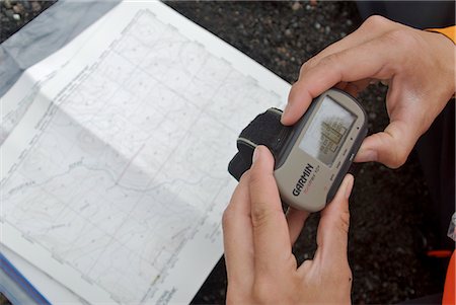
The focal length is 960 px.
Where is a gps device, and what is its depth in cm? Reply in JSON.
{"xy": [307, 148], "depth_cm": 61.9}
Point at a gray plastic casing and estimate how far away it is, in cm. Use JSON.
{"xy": [312, 167], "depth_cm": 61.9}
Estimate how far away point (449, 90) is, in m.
0.686
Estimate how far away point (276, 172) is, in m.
0.608
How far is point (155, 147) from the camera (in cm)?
75.3
